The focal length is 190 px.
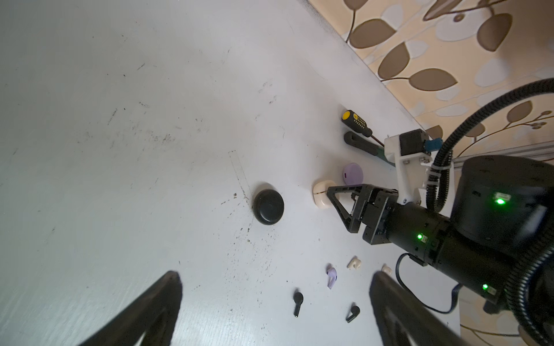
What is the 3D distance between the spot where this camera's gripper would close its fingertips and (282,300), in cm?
23.1

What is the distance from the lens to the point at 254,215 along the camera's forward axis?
0.284 metres

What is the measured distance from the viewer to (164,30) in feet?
0.842

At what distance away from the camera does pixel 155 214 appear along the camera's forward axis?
221 millimetres

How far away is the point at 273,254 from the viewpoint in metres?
0.291

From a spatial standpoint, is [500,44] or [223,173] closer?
[223,173]

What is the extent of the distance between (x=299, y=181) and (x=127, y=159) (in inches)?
9.47

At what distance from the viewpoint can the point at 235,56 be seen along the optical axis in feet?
1.014

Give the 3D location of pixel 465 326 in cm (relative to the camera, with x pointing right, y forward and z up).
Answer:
(60.2, 61.6, -46.0)

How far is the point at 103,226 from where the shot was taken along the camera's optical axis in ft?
0.643

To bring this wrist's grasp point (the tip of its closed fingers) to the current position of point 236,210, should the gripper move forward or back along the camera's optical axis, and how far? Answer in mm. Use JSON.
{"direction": "forward", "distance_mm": 177}

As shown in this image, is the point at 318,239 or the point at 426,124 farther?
the point at 426,124

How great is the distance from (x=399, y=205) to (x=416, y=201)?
0.036m

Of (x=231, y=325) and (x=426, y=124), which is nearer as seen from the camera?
(x=231, y=325)

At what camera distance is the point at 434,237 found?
0.691 ft

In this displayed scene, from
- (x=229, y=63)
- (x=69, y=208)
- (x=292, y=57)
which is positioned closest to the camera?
(x=69, y=208)

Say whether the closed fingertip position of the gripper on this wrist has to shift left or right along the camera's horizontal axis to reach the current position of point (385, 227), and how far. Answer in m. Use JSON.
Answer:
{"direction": "right", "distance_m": 0.143}

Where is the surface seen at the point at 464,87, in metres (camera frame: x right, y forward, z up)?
(0.519, 0.532, 0.218)

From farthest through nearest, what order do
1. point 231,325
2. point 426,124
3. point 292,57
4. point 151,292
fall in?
point 426,124
point 292,57
point 231,325
point 151,292

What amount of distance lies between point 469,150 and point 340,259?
747mm

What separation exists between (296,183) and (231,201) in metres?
0.119

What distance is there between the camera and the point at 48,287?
171 mm

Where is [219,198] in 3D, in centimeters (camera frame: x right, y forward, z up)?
(-7.8, 26.1, -3.3)

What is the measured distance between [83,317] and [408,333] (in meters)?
0.262

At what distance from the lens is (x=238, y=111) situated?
29.6 cm

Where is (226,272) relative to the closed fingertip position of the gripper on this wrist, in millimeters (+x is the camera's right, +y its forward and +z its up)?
(-64, 158, -71)

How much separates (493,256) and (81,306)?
1.262ft
